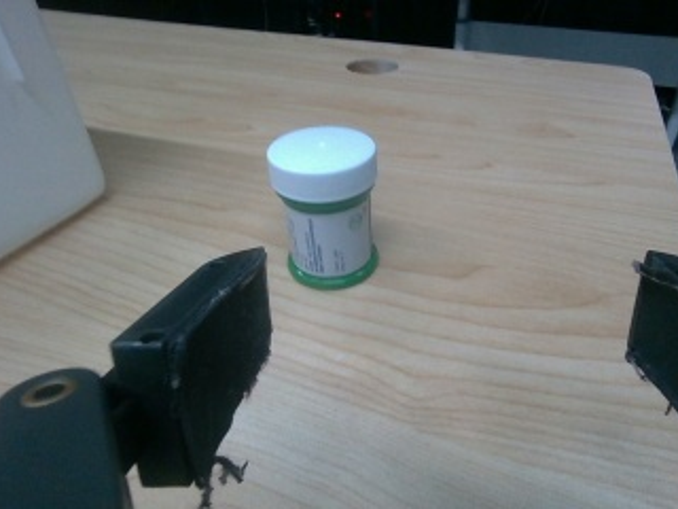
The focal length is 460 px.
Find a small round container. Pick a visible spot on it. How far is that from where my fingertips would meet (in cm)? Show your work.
Where the fingertips would meet: pixel (440, 281), depth ≈ 11.2 cm
Small round container: pixel (320, 158), depth ≈ 16.4 cm
Forward = object depth - fingertip depth = 16.4 - 11.2 = 5.2 cm
Right of the fingertips ≈ -3.8 cm
Down from the fingertips ≈ -4.1 cm
Total distance = √(forward² + right² + down²) = √(5.2² + (-3.8)² + (-4.1)²) = 7.6 cm
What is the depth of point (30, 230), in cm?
20.5
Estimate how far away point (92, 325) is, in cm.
17.2
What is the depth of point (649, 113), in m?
0.346
